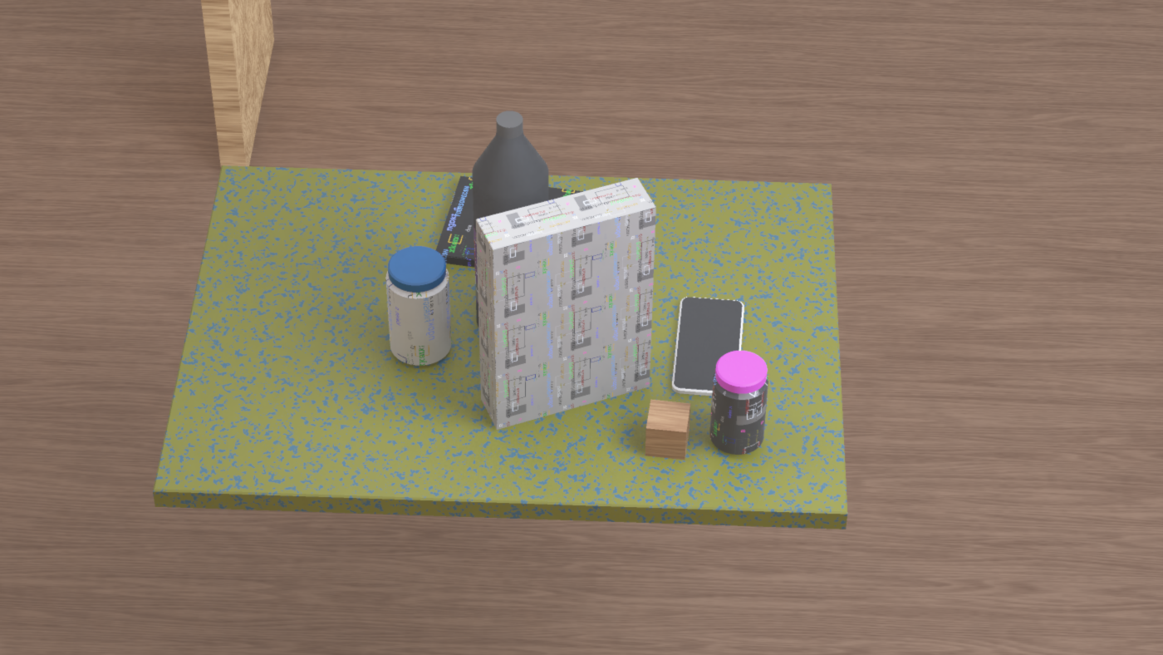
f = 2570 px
From this vantage point, how far off is the box at (565,302) in feet? No need to be exact. Digits only. Answer: 9
Camera-to-cube at (667,429) range in feet? No need to be exact. Digits only. Answer: 10
which is nearer, the surface at (1033,373) or the surface at (496,352) Answer: surface at (496,352)
Guess how far the jar at (738,402) is from the lens. (Unit: feet) No need to be exact. Digits only. Answer: 9
closer to camera: the surface at (473,147) or the phone at (704,342)? Answer: phone at (704,342)
Along the viewing direction, how far away is the surface at (567,212) in feet? No need to be exact. Digits only. Answer: 9
what depth is the surface at (1094,221) at
(Unit: feet) No need to be exact. Digits only. Answer: 14
What's the distance from my viewpoint to the surface at (846,293) in feet? No need to be exact. Digits only. Answer: 14
